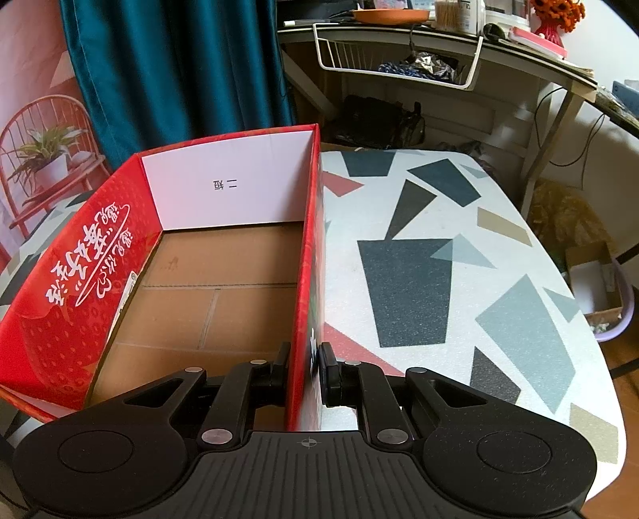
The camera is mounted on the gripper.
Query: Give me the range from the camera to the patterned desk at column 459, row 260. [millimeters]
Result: 307
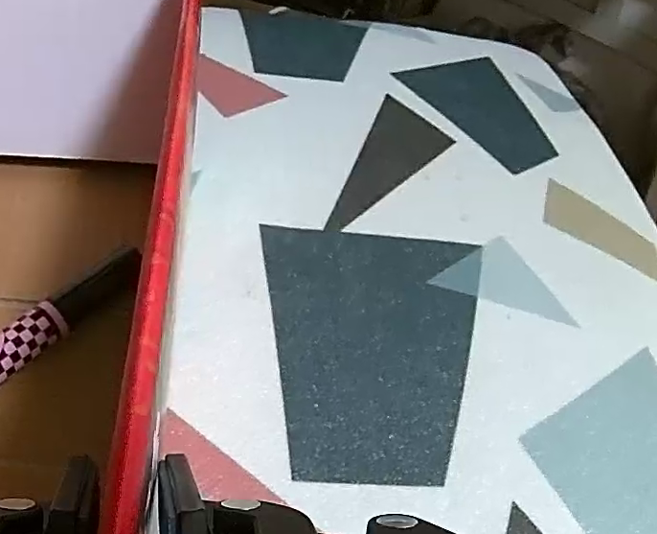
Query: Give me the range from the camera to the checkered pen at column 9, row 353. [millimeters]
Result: 244
